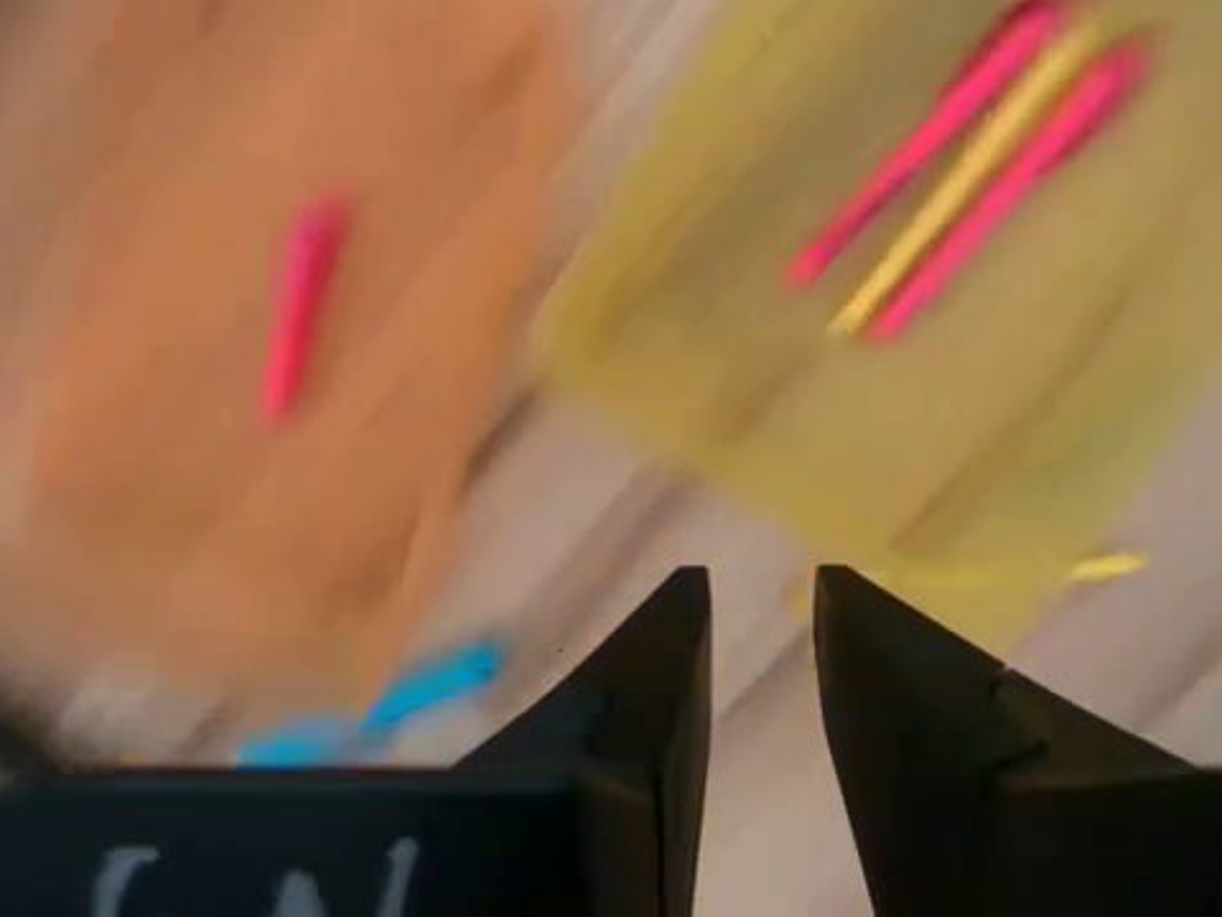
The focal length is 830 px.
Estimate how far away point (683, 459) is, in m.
0.325
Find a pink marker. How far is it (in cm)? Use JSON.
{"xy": [1088, 105], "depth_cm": 29.3}
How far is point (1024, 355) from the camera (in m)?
0.317
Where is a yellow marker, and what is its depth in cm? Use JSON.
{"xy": [1004, 131], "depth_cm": 29.6}
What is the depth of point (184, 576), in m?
0.335
